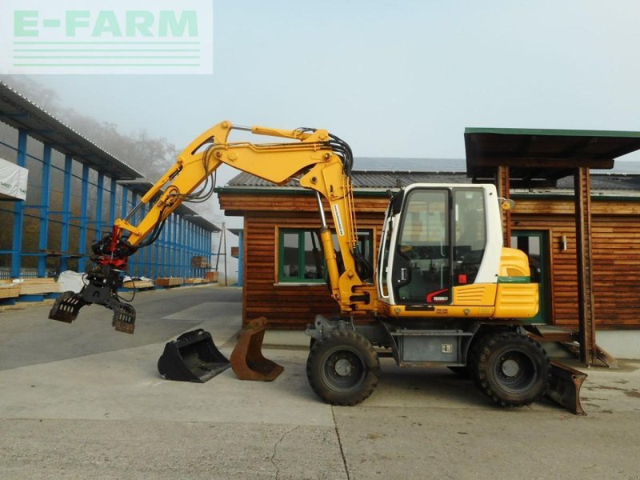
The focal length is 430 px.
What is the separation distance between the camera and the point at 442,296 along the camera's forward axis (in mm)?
5492

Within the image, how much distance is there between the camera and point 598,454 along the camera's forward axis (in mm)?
4105

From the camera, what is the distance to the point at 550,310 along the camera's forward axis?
9.73 meters

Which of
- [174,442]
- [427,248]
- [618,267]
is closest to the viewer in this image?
[174,442]

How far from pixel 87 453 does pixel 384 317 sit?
3857 mm

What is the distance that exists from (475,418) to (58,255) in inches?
680

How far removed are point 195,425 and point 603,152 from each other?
8.39 meters

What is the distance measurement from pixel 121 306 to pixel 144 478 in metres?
3.28

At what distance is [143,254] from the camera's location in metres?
28.6

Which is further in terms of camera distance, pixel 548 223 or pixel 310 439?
pixel 548 223

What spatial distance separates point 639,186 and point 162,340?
42.0ft

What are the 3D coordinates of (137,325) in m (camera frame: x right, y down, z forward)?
(-4.98, 2.32, 11.65)

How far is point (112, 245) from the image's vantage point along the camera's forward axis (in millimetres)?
6336

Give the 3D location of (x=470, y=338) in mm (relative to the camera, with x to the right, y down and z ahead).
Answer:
(1941, 1261, 5504)

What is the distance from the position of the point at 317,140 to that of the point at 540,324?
6735 millimetres

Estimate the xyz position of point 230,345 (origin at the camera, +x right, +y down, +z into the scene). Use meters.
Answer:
(-1.93, 2.27, 9.23)

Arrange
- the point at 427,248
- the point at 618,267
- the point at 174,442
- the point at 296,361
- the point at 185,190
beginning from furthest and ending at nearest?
the point at 618,267
the point at 296,361
the point at 185,190
the point at 427,248
the point at 174,442

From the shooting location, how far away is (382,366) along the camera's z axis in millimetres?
7719

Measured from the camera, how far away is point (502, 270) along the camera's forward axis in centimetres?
548

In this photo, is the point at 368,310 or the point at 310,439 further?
the point at 368,310

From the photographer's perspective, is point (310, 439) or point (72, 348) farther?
point (72, 348)

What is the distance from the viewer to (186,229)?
40562 mm

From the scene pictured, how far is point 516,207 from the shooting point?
371 inches
